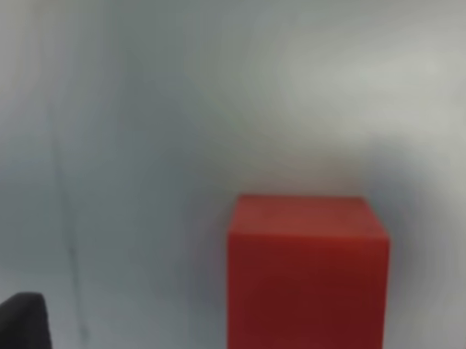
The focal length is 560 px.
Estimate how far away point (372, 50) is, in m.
0.180
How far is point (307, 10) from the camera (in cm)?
17.8
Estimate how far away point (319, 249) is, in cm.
15.7
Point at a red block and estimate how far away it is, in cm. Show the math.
Location: (308, 258)
Endpoints: (227, 284), (385, 290)
Apparent span = sqrt((385 - 227)^2 + (290 - 284)^2) = 158 px
Actual span: about 4.4 cm
Distance from the camera = focal length * actual span / apparent span = 560 * 4.4 / 158 = 15.6 cm
